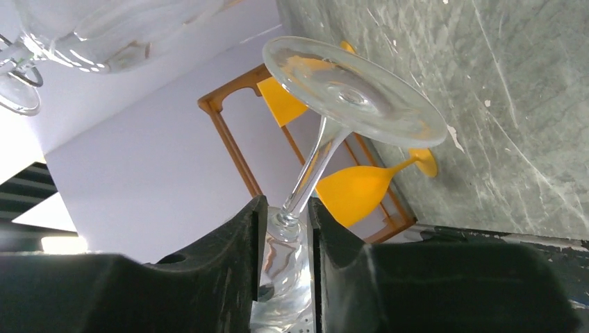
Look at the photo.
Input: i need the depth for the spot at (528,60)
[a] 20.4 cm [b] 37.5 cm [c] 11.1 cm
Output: [a]
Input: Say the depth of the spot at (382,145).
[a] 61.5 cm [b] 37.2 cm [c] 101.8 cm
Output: [a]
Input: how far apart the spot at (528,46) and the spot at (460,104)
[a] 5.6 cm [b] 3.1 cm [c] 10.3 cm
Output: [c]
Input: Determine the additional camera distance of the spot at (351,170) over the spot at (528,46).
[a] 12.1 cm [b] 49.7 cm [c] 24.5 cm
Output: [c]
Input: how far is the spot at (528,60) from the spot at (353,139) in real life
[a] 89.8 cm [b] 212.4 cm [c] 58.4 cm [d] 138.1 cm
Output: [c]
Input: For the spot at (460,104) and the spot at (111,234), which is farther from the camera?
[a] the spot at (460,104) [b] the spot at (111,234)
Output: [b]
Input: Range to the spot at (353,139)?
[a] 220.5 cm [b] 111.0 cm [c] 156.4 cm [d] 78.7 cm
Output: [d]
